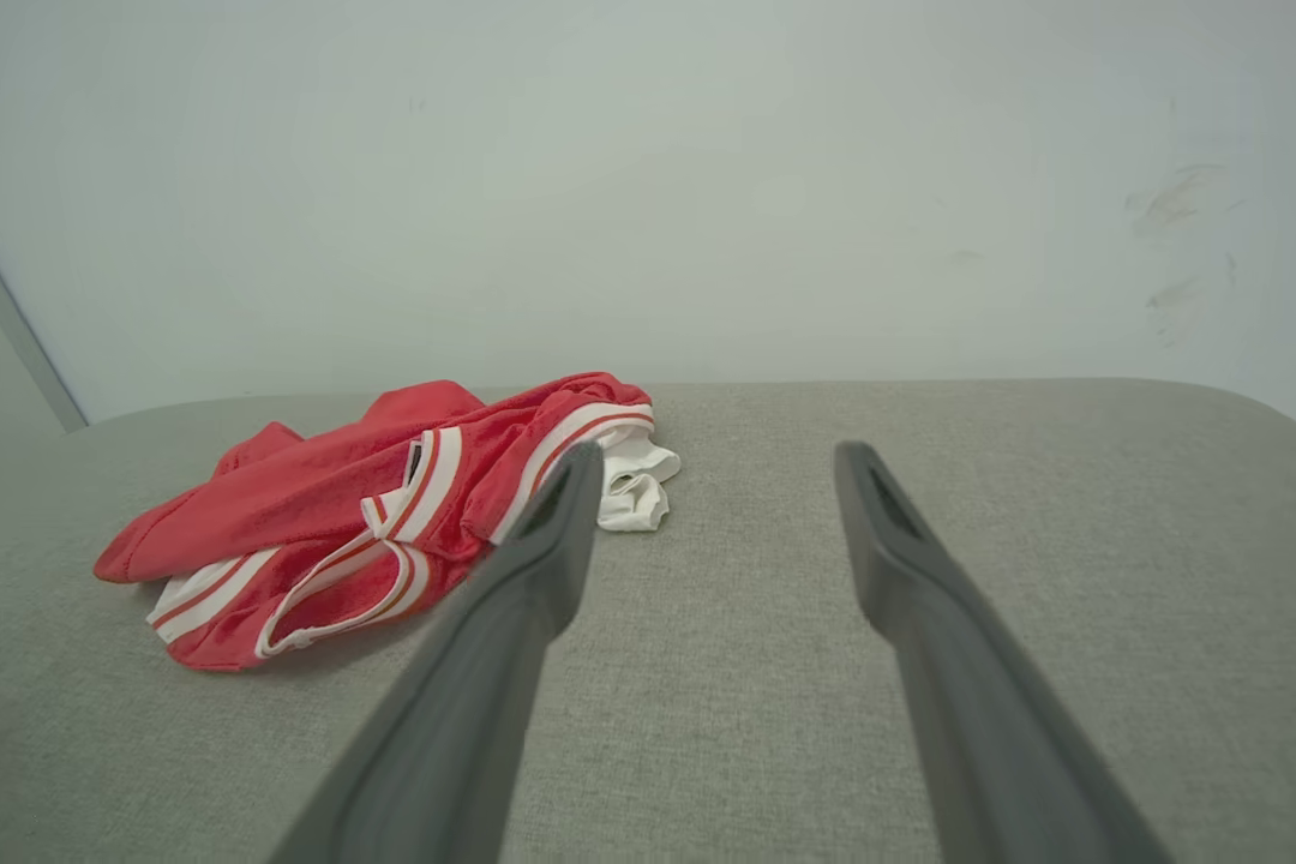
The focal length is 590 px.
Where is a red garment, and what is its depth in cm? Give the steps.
Pixel: (313, 553)
Edge pixels: (157, 579), (651, 417)
Size in pixels = √((651 - 157)² + (579 - 417)²) = 520 px
Physical size ≈ 26.5 cm
Distance = focal length · physical size / size in pixels = 590 · 26.5 / 520 = 30.1 cm
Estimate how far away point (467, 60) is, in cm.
56.7
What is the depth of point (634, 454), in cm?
34.4
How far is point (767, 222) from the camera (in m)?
0.60
